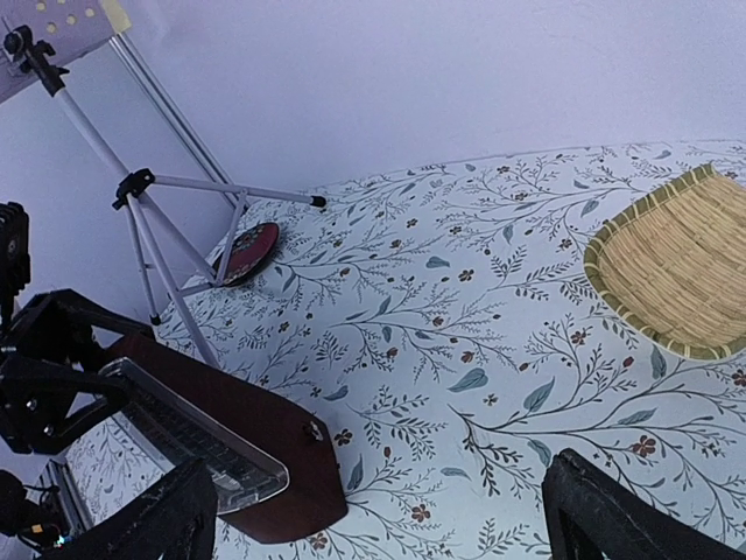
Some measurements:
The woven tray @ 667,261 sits 0.32 meters from the gripper's fingertips.
